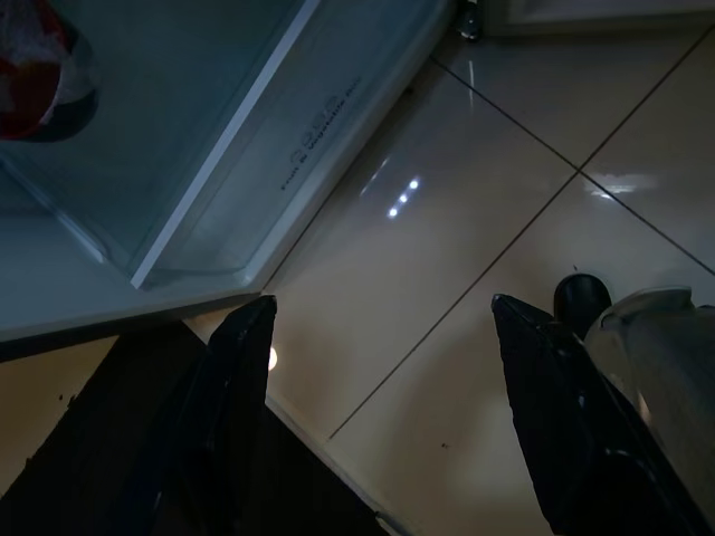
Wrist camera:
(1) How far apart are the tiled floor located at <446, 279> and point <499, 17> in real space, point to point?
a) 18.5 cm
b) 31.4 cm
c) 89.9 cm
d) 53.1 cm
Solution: b) 31.4 cm
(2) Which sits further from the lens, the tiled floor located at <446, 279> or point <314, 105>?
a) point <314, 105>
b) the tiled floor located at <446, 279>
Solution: b) the tiled floor located at <446, 279>
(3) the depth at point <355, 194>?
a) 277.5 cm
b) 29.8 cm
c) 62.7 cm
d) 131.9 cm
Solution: c) 62.7 cm
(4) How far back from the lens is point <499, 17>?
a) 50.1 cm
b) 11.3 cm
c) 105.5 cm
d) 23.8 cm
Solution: a) 50.1 cm
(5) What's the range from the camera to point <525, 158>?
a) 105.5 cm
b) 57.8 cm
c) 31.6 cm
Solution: b) 57.8 cm
